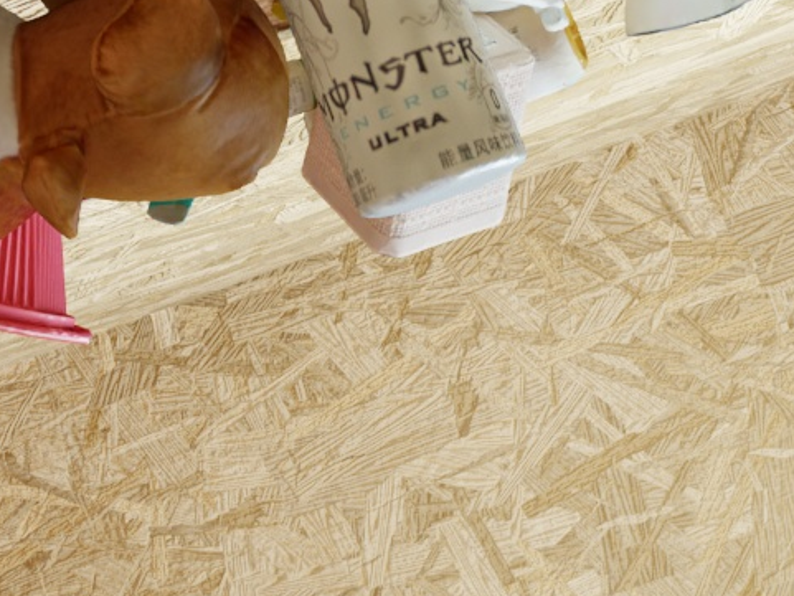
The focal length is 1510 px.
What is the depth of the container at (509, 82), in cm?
81.3
